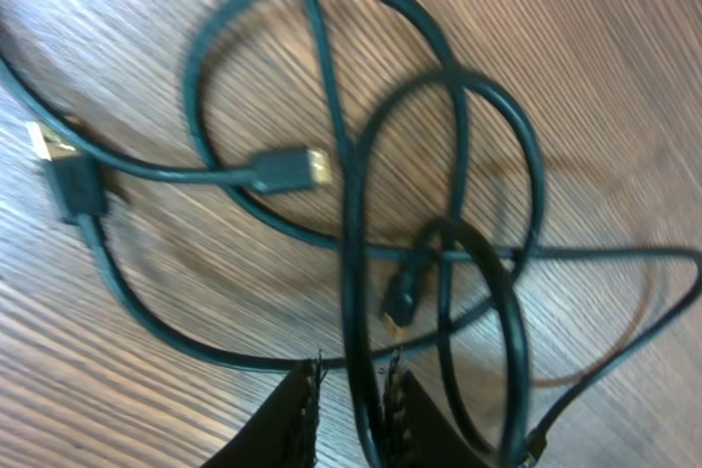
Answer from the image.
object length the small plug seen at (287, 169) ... 28 mm
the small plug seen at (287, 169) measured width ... 14 mm
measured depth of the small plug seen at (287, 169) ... 145 mm
